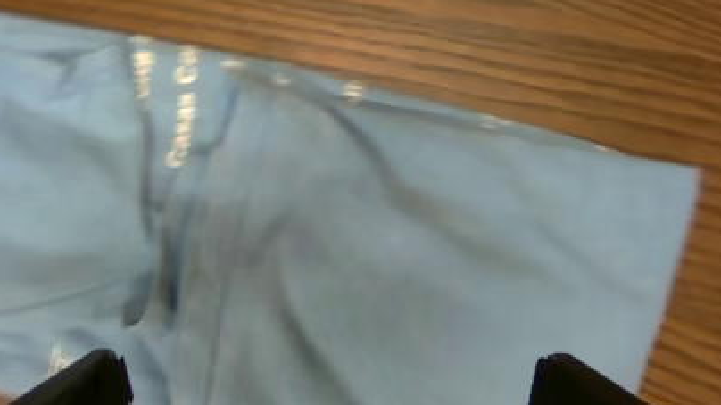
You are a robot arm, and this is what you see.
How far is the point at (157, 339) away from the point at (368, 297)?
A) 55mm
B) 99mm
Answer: B
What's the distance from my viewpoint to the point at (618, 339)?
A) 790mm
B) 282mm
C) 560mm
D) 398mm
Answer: B
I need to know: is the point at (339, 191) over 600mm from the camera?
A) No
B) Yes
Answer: A
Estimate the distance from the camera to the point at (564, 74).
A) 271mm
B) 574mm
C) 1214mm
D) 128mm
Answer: A
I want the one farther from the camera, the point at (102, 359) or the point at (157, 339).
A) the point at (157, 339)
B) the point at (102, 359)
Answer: A
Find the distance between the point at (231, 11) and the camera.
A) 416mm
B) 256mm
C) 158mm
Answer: B
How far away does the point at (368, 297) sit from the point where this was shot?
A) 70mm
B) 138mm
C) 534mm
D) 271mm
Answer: D
